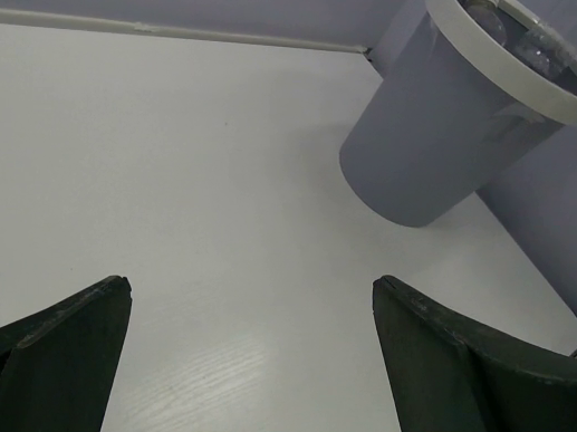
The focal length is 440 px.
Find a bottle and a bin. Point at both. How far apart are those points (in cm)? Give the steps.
Bottle: at (482, 2), depth ≈ 57.0 cm
Bin: at (458, 111), depth ≈ 50.1 cm
Difference in the image plane ≈ 17.5 cm
Depth difference = 57.0 - 50.1 = 6.9 cm
Total distance = sqrt(difference in the image plane^2 + depth difference^2) = sqrt(17.5^2 + 6.9^2) = 18.8 cm
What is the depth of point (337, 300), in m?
0.519
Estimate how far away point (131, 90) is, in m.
0.575
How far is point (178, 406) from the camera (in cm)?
37.5
